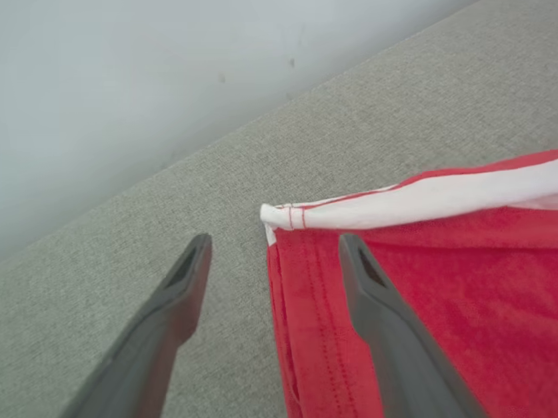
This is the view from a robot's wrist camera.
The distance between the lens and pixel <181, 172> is twenty-one centimetres.
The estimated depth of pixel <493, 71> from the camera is twenty-one centimetres.
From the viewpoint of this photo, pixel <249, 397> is thirteen centimetres away.
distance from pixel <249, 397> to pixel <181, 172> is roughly fourteen centimetres
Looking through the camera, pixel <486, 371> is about twelve centimetres away.
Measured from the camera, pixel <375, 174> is eighteen centimetres away.
